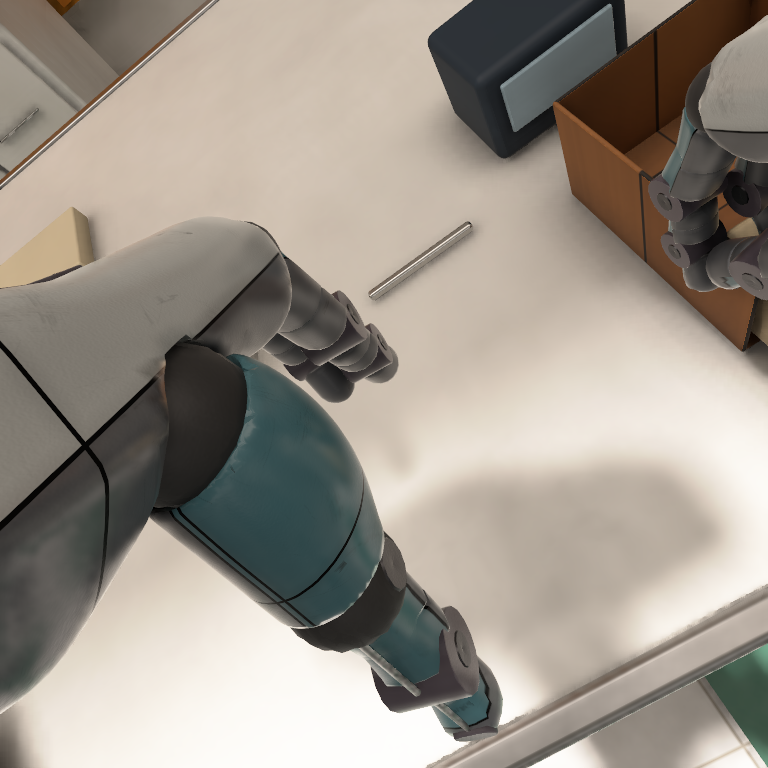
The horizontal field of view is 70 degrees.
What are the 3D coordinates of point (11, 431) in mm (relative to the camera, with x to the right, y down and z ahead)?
(-46, 6, 68)

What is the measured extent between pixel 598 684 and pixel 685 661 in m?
0.043

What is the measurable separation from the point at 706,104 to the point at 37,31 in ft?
6.743

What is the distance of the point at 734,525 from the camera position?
286mm

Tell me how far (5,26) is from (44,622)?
190.4cm

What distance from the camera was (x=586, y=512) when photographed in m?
0.319

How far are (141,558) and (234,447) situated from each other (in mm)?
417

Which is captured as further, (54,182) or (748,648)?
(54,182)

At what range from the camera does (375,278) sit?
0.463 metres

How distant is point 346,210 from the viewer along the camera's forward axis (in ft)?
1.681

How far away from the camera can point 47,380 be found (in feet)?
0.243

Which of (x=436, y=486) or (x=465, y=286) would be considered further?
(x=465, y=286)

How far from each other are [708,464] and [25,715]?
532 mm

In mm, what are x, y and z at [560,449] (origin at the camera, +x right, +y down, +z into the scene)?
(109, 41, 340)

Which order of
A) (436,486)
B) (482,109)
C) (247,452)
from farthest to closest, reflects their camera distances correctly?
1. (482,109)
2. (436,486)
3. (247,452)

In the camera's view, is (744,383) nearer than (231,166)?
Yes

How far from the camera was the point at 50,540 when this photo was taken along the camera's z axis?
2.64 inches

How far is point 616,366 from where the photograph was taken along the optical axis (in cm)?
34.5

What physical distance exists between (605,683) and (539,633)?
0.129ft

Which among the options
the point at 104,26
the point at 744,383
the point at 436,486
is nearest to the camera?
the point at 744,383

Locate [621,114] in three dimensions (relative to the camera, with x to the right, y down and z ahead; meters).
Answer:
(0.159, -0.181, 0.368)

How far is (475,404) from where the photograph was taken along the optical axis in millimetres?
377

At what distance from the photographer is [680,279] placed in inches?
13.02
